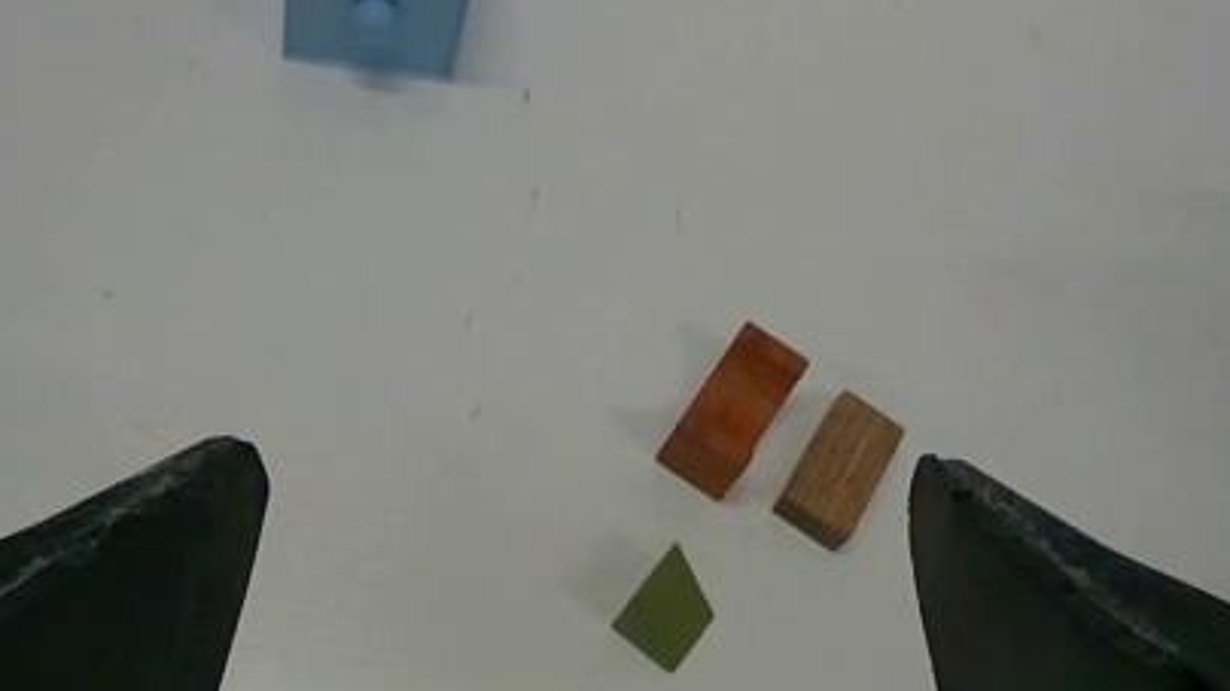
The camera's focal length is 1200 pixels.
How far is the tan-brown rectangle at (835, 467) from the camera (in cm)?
46.8
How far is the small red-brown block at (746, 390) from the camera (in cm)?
46.8
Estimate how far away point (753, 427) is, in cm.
46.3
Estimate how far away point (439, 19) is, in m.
0.493
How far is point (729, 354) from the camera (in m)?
0.469
